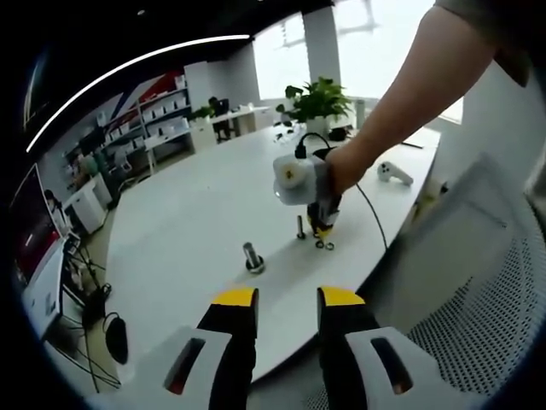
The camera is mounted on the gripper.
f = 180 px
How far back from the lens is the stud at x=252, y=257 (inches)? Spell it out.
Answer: Twelve inches.
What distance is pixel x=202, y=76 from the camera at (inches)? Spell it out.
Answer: One hundred fifty-five inches.
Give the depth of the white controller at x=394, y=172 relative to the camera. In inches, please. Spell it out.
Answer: Twenty inches.
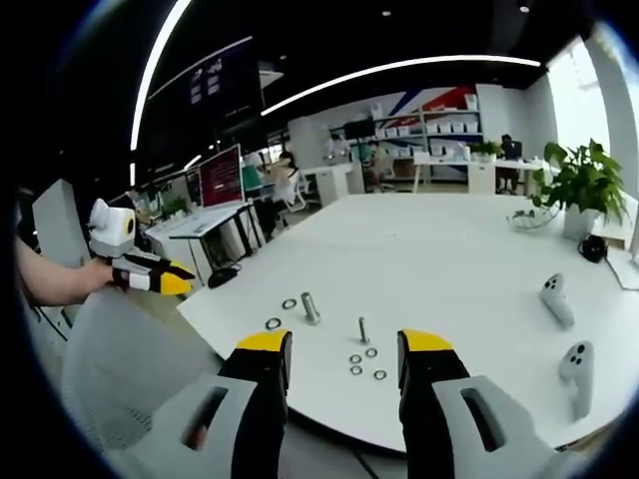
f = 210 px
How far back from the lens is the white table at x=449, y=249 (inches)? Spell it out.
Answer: Twenty-one inches.
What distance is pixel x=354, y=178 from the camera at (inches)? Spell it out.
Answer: One hundred sixty-one inches.
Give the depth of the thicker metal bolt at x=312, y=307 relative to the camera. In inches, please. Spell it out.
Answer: Fifteen inches.
